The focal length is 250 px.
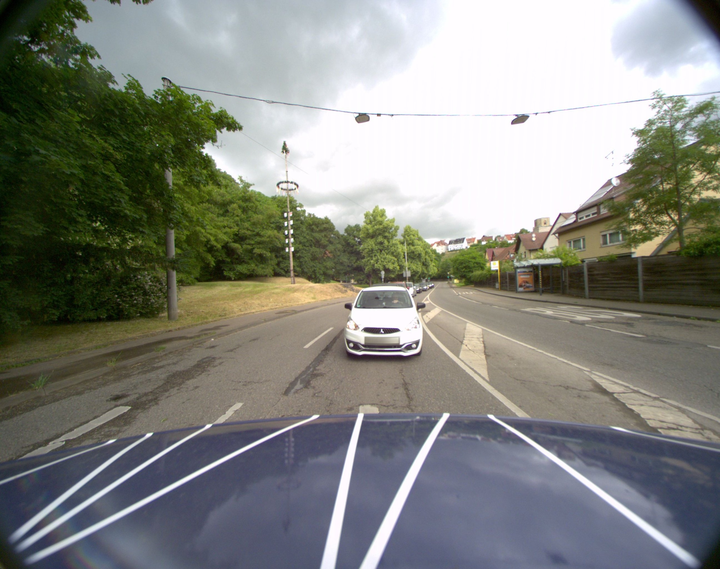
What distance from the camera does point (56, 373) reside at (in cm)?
513

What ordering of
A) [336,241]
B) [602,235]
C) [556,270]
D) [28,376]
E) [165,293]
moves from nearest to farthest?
[28,376] < [165,293] < [556,270] < [602,235] < [336,241]

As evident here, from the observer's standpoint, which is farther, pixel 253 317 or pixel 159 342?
pixel 253 317

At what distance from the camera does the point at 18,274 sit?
5.80 metres

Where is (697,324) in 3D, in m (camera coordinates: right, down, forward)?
(10.13, 1.14, 7.63)

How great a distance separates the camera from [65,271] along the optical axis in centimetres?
686

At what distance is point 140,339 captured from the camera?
795 centimetres

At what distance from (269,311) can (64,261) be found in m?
9.24

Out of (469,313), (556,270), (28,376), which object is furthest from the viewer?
(556,270)

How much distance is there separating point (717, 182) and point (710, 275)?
3.45 meters

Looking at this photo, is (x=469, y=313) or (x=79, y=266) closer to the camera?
(x=79, y=266)

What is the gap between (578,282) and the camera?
1567cm

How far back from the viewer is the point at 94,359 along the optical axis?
6020mm

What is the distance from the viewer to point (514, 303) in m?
16.3

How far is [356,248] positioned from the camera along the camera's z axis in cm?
6335

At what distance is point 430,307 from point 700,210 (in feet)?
38.8

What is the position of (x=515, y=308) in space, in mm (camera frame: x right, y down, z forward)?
(8592, 1171, 14046)

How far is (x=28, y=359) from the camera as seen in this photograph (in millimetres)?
5989

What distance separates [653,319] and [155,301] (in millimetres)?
18921

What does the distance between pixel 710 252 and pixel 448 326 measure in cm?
929

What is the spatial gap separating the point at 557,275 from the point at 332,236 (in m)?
49.1

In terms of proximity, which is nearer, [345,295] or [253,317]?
[253,317]

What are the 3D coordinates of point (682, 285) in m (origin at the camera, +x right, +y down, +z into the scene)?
(12.46, -0.06, 9.81)
